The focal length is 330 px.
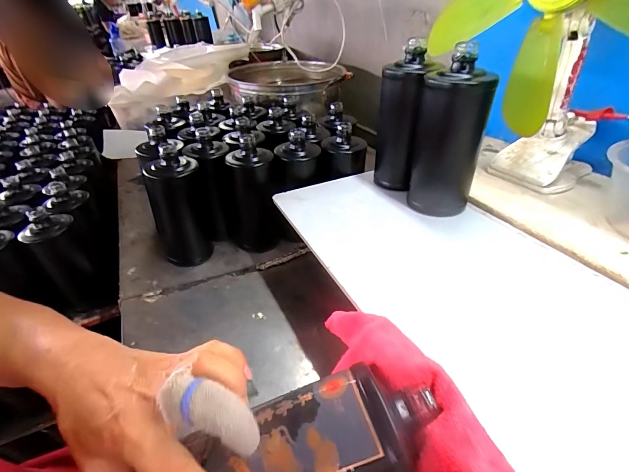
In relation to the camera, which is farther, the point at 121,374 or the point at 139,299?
the point at 139,299

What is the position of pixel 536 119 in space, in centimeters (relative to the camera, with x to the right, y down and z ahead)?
(27.5, -14.4, 42.1)

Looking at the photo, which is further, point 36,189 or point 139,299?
point 36,189

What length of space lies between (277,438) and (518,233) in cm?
37.2

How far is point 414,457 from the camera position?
0.219 meters

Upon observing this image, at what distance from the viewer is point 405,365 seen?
0.242m

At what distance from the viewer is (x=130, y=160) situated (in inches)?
36.29

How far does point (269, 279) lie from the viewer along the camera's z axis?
21.20 inches

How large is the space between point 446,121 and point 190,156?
0.383 m

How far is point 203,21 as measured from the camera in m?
1.655

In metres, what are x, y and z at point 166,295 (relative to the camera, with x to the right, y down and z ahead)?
(-0.230, 0.093, 0.504)

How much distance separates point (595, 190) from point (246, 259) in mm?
530

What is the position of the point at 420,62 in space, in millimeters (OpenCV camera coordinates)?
(134, -221, 430)

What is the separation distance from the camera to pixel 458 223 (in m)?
0.449

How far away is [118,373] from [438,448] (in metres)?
0.212

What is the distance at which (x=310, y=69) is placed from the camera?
98.0cm

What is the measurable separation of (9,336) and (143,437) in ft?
0.519

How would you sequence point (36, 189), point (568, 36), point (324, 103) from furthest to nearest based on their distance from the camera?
point (324, 103) → point (36, 189) → point (568, 36)

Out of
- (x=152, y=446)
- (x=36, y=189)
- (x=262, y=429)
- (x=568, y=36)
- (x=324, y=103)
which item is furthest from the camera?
(x=324, y=103)

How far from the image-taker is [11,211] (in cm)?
58.9

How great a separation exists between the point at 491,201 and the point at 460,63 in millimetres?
187

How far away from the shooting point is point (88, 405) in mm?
202

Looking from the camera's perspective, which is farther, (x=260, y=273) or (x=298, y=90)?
(x=298, y=90)
